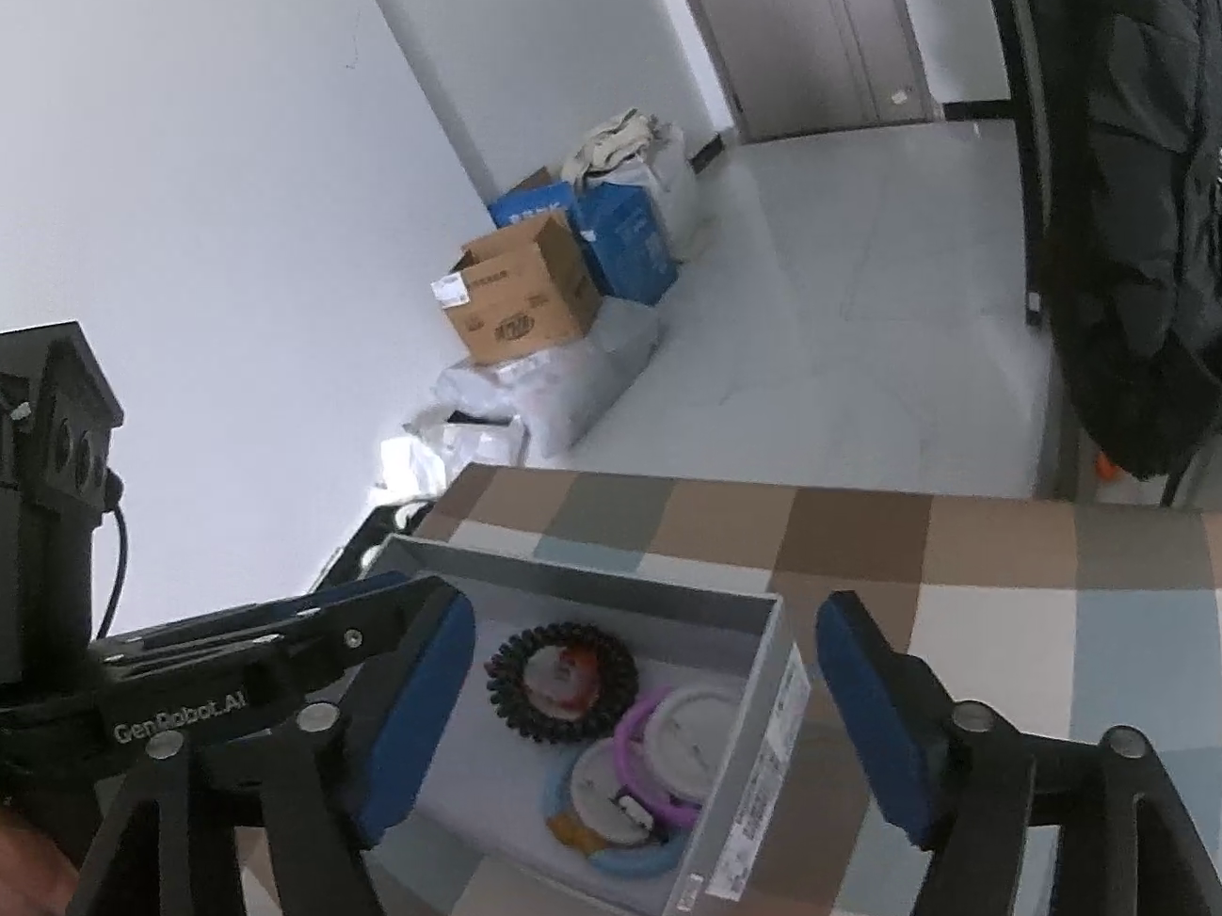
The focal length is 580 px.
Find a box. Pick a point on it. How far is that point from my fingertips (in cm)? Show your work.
Where the fingertips would meet: at (653, 604), depth ≈ 12.9 cm
Box: at (520, 293), depth ≈ 103.8 cm
Forward = object depth − fingertip depth = 103.8 − 12.9 = 90.9 cm
Right of the fingertips ≈ -23.9 cm
Down from the fingertips ≈ -31.7 cm
Total distance = √(forward² + right² + down²) = √(90.9² + (-23.9)² + (-31.7)²) = 99.2 cm
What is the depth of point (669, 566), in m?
0.255
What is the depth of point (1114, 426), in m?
0.314
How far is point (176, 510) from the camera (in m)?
0.722
